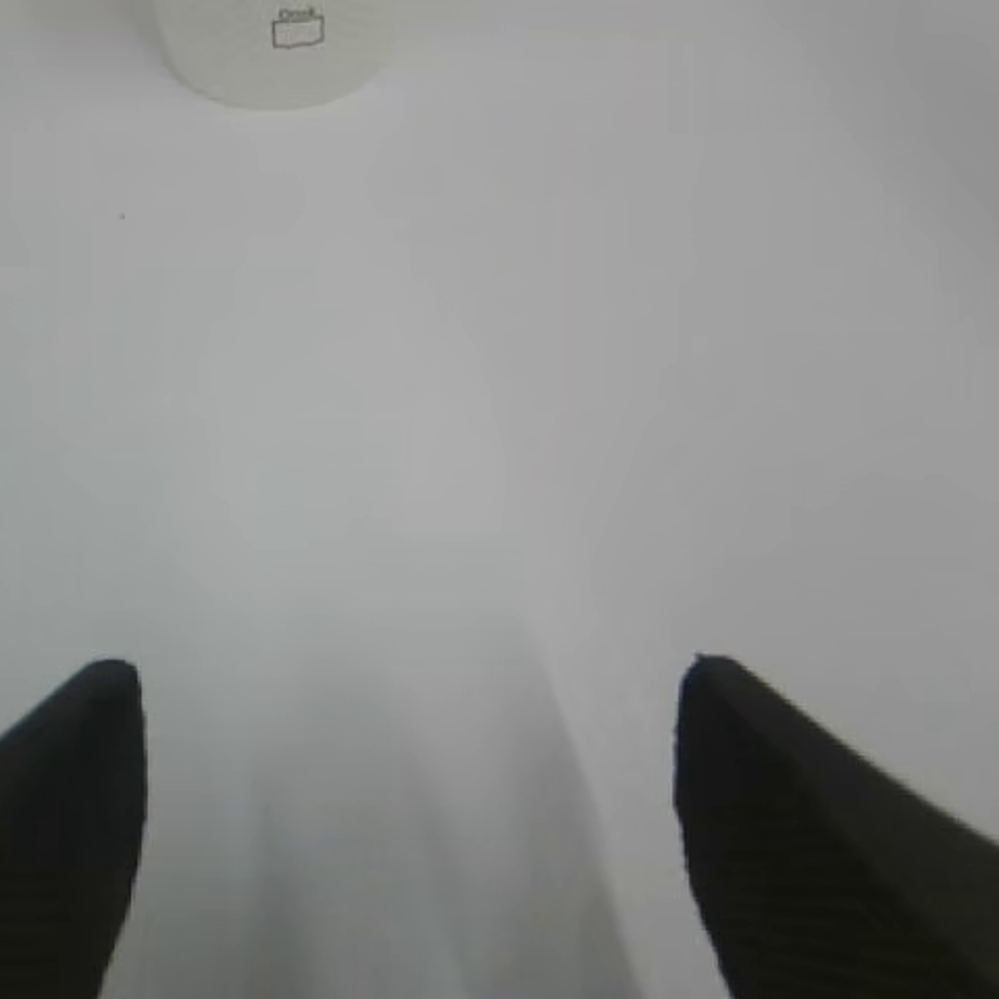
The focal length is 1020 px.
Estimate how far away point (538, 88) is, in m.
0.266
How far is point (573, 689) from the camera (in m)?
0.168
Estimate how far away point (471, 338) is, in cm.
21.4
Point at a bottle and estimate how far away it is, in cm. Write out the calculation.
Position in the image: (254, 53)
Endpoints: (171, 54), (381, 54)
Size in pixels = 381 - 171 = 210 px
Physical size ≈ 5.2 cm
Distance from the camera = focal length * physical size / size in pixels = 1020 * 5.2 / 210 = 25.3 cm
